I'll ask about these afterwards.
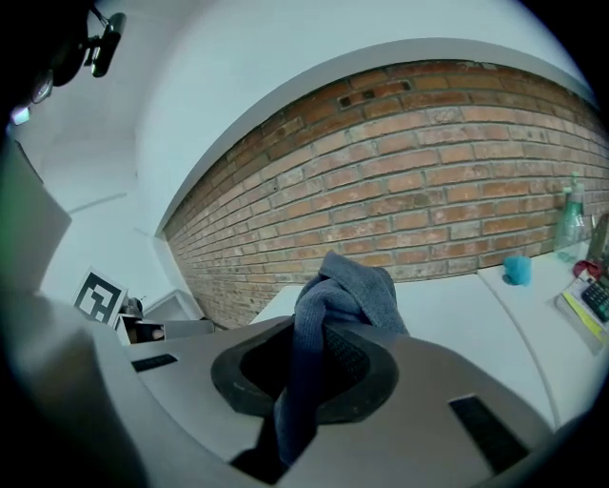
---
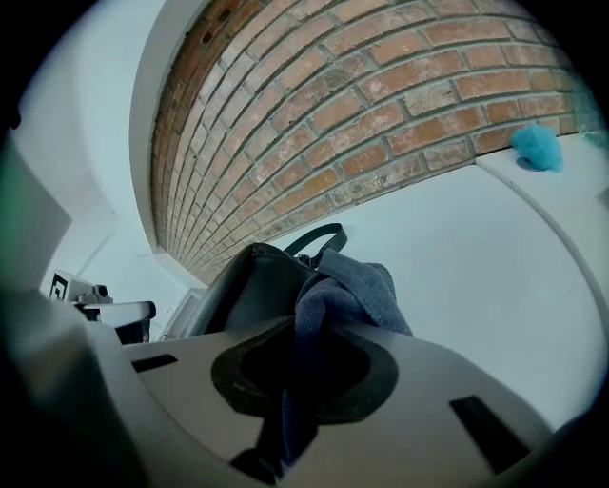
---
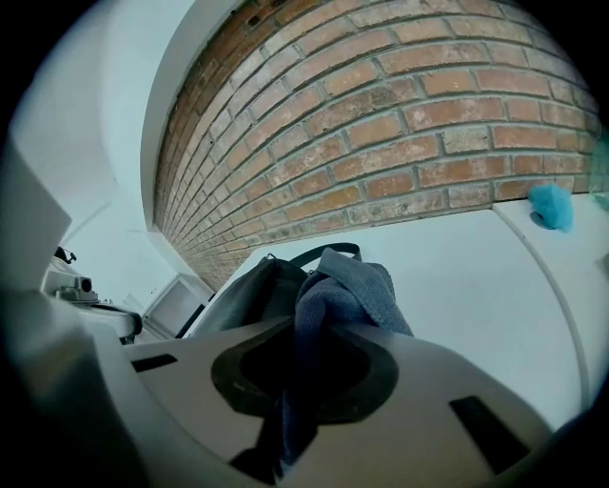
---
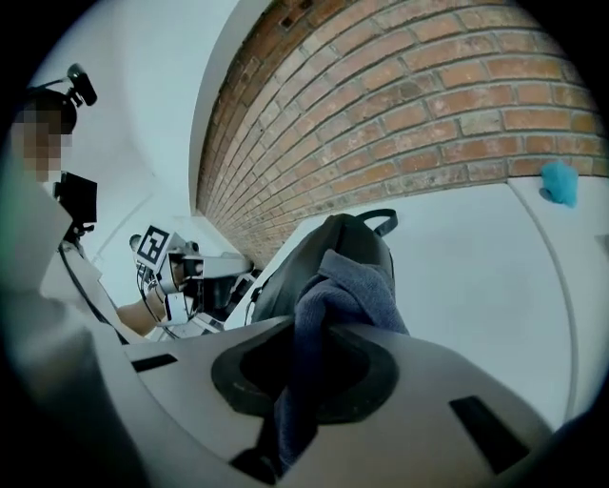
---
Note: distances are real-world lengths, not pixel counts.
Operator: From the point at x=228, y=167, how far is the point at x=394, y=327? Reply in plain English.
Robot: Best guess: 39.8 inches.
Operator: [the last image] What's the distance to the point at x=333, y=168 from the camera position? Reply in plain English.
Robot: Depth: 18.1 inches.
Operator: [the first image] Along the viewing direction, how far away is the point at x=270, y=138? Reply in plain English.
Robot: Roughly 18.8 inches.
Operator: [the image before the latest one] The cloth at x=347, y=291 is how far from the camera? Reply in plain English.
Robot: It's roughly 4.0 inches from the lens.
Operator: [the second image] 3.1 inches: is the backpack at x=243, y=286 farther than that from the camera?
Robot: Yes.
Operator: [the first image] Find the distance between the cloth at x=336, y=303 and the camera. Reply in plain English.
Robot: The camera is 3.8 inches from the cloth at x=336, y=303.
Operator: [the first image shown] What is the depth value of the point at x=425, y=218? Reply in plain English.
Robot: I'd say 14.2 inches.
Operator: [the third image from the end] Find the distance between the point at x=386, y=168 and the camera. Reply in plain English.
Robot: 10.9 inches, roughly.
